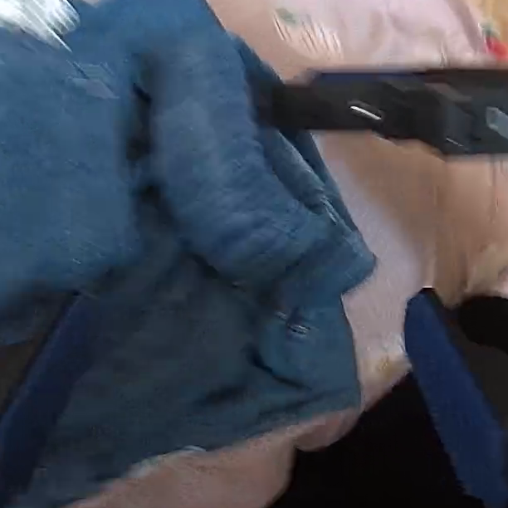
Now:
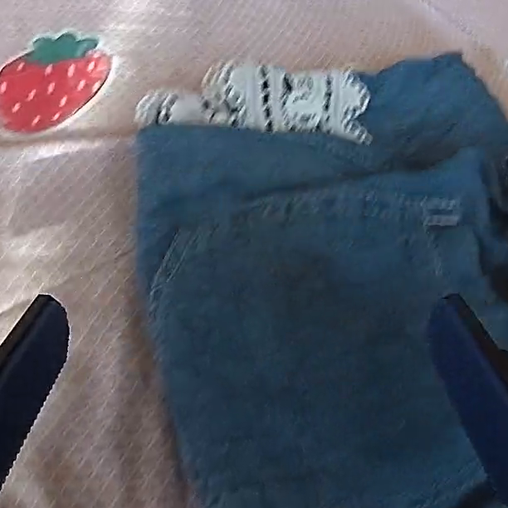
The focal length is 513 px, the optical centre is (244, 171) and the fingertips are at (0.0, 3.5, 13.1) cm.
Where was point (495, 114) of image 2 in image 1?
[208, 30]
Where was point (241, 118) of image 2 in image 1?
out of view
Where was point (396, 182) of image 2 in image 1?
[51, 61]
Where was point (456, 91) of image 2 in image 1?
[173, 15]
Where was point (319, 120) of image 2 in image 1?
[11, 17]
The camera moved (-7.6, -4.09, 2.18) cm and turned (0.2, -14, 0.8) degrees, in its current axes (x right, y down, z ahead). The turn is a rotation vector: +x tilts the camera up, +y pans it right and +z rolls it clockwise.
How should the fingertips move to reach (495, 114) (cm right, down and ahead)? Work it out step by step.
In image 1: (208, 30)
Lens distortion: too large to triangulate
Estimated depth: about 22.0 cm
Right of the camera: about 11.8 cm
Down from the camera: about -2.7 cm
From the fingertips = (right, down, depth) - fingertips = (11.8, -2.7, 22.0) - (0.0, 3.5, 13.1) = (11.8, -6.2, 8.9) cm
Between the fingers? no
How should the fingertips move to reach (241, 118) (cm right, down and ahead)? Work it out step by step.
In image 1: out of view, so can't triangulate
Estimated depth: about 16.9 cm
Right of the camera = (x - centre x) * depth / focal length = (241 - 244) * 16.9 / 513 = -0.1 cm
Down from the camera = (y - centre y) * depth / focal length = (118 - 171) * 16.9 / 513 = -1.7 cm
From the fingertips = (right, down, depth) - fingertips = (-0.1, -1.7, 16.9) - (0.0, 3.5, 13.1) = (-0.1, -5.2, 3.8) cm
Between the fingers? no
